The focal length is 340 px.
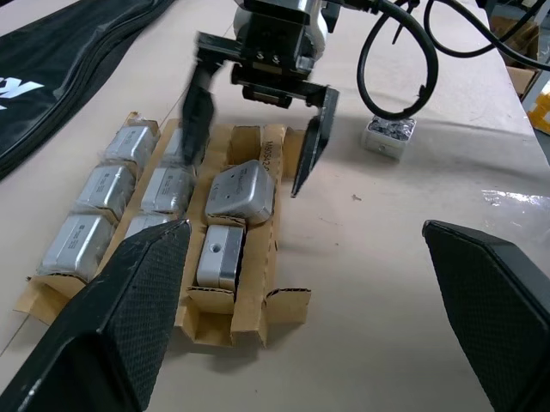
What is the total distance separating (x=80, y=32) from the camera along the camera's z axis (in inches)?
16.38

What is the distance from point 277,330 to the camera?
8.42 inches

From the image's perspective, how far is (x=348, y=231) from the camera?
0.26 metres

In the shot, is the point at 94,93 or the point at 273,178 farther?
the point at 94,93

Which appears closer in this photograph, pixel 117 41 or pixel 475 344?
pixel 475 344

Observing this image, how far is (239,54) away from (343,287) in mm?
165

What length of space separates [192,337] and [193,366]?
1.7 cm

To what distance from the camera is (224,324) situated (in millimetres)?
207

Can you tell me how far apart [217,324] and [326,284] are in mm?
78

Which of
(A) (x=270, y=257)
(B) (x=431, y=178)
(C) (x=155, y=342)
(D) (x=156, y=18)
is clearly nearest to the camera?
(C) (x=155, y=342)

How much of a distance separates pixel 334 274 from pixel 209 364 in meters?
0.10

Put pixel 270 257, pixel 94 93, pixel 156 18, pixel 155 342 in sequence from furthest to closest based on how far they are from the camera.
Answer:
pixel 156 18 → pixel 94 93 → pixel 270 257 → pixel 155 342

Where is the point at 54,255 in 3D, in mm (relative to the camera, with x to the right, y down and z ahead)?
(-126, 27, 193)

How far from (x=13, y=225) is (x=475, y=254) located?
31.2 centimetres

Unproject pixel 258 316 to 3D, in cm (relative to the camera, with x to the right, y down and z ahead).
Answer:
(-0.9, 5.7, 17.9)

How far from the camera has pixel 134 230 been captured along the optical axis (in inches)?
7.84

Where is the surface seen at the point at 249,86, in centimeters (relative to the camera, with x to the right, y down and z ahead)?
(-1.8, -8.2, 22.9)

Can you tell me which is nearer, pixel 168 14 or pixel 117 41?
pixel 117 41

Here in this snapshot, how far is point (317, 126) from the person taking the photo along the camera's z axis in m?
0.21

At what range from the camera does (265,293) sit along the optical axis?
7.55 inches

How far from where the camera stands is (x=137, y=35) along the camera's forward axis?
0.48 meters

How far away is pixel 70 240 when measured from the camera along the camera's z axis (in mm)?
200

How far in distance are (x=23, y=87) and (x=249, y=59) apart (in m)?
0.28
